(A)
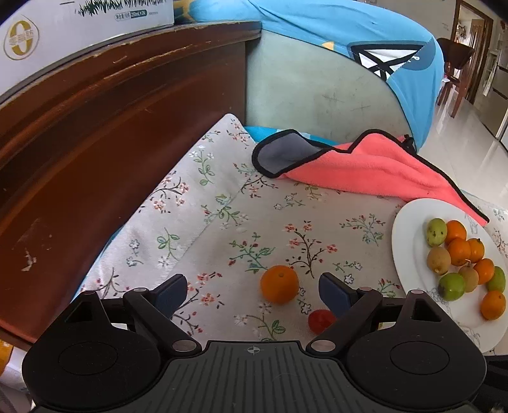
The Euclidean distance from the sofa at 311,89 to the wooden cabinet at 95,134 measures thirty-one centimetres.
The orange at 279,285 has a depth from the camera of seventeen centimetres.
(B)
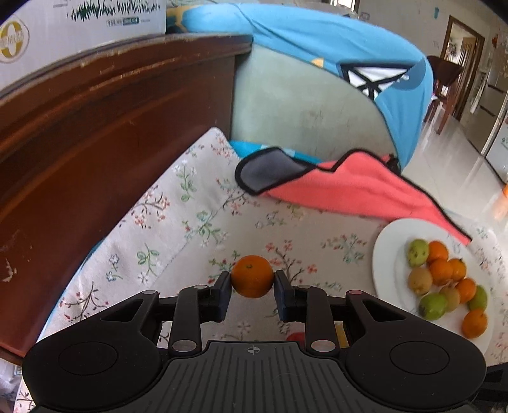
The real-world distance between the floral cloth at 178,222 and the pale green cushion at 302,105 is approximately twenty-six centimetres.
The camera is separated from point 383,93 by twenty-seven centimetres.
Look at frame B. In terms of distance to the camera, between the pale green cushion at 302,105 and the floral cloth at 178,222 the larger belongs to the pale green cushion.
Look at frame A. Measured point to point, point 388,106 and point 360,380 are thirty-six centimetres apart.
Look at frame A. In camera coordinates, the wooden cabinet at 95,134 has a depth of fourteen centimetres.
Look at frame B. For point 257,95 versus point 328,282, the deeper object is point 257,95.
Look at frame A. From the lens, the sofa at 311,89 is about thirty-two centimetres away.
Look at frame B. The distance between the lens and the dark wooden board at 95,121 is thirteen centimetres.
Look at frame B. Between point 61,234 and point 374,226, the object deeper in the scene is point 374,226.
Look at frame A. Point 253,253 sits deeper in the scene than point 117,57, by ten centimetres.
